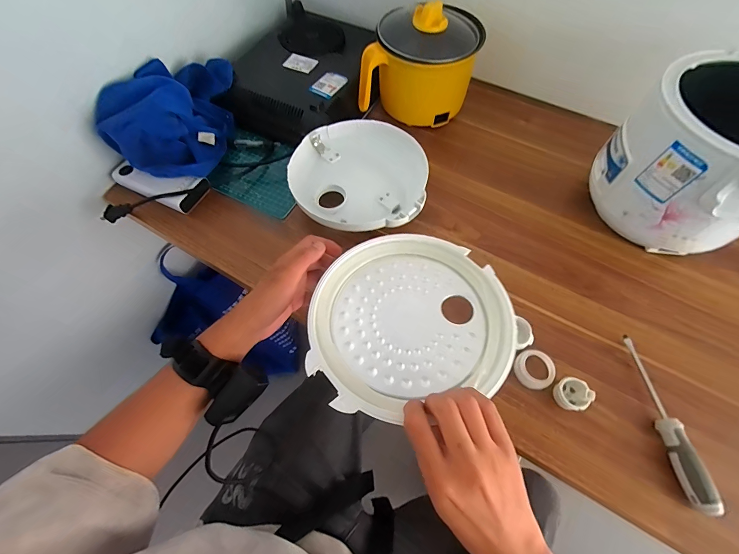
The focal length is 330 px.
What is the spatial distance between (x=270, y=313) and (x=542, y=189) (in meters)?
0.490

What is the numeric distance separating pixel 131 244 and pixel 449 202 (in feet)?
2.029

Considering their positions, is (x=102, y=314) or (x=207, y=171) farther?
(x=102, y=314)

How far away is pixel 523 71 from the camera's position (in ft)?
2.152

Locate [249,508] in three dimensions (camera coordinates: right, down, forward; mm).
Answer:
(-168, 325, 468)

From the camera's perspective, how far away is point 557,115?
25.16 inches

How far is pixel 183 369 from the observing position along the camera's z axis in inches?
13.07

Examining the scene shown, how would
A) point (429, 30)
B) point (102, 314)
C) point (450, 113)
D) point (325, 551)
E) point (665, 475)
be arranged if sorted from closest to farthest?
point (665, 475)
point (325, 551)
point (429, 30)
point (450, 113)
point (102, 314)

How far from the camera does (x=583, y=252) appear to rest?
0.503m

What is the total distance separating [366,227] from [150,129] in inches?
14.15

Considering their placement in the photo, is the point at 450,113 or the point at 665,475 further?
the point at 450,113

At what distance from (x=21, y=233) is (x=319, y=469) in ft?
2.307

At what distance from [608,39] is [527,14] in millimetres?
153

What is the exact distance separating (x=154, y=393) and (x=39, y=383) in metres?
0.661

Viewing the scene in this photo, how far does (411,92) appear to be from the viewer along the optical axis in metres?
0.567

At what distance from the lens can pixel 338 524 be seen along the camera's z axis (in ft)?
1.505

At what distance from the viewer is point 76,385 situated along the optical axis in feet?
2.631

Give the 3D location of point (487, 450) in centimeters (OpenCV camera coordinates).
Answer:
(8.6, 12.7, 24.4)

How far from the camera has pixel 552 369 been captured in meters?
0.404

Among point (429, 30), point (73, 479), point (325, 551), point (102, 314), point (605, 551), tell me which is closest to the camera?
point (73, 479)

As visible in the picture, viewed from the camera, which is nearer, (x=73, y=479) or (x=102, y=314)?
(x=73, y=479)

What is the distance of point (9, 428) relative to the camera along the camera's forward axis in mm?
731

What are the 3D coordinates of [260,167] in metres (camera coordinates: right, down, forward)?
(-0.185, -0.187, 0.566)
